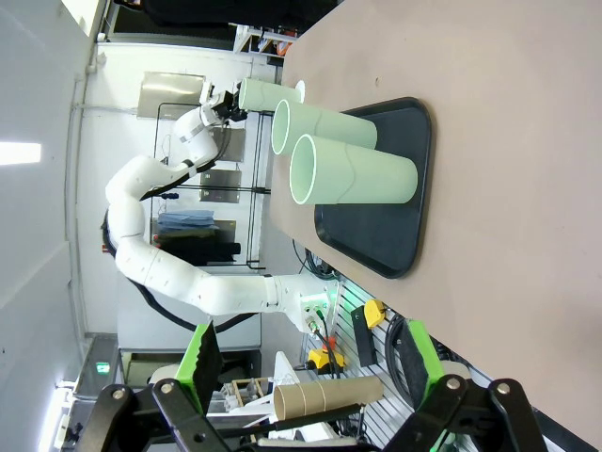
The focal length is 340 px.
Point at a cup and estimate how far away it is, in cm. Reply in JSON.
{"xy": [331, 171], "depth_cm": 38.5}
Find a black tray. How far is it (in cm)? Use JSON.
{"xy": [377, 234], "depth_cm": 53.6}
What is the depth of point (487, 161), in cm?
33.2
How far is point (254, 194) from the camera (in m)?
4.355
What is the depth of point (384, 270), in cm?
50.1
